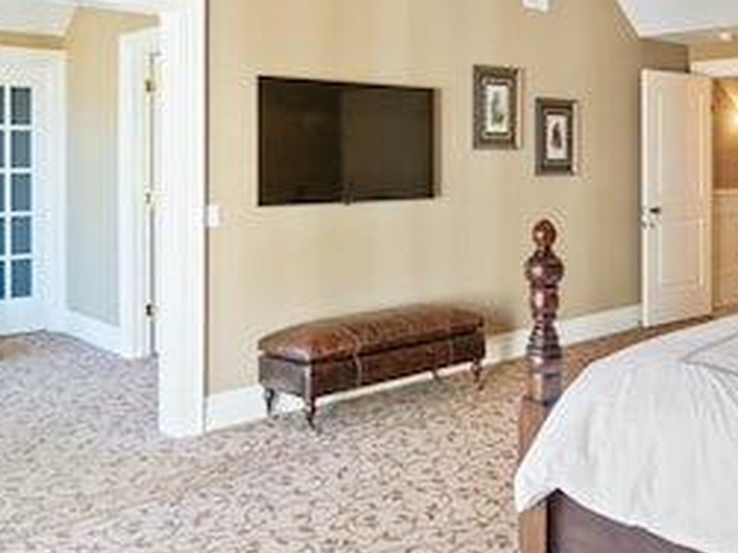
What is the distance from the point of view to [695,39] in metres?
6.44

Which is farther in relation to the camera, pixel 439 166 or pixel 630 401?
pixel 439 166

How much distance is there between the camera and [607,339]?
20.4 ft

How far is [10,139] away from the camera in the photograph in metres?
7.01

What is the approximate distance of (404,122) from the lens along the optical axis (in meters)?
5.05

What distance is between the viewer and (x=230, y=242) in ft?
14.9

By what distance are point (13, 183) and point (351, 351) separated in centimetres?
384

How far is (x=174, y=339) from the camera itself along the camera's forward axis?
447 cm

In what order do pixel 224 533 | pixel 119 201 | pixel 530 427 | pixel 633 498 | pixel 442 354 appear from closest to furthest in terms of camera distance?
pixel 633 498
pixel 530 427
pixel 224 533
pixel 442 354
pixel 119 201

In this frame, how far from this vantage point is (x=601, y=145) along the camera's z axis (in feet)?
20.0

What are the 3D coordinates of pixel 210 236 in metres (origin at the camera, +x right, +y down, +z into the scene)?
(-0.77, -0.22, 4.48)

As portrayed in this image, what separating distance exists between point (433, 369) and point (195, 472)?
4.59 ft

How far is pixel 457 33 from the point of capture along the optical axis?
520 cm

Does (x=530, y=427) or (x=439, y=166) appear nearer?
(x=530, y=427)

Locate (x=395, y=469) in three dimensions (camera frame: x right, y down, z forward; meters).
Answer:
(0.15, 0.83, 3.92)

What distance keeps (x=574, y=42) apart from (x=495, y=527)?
3.80 m

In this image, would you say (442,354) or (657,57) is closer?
(442,354)

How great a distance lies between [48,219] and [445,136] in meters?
3.46

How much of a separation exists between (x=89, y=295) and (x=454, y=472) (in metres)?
3.82

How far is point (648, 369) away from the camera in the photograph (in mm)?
2384

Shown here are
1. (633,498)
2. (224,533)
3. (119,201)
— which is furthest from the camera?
(119,201)

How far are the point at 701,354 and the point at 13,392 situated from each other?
433cm

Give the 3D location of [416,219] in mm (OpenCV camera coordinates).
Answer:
(309, -363, 5199)
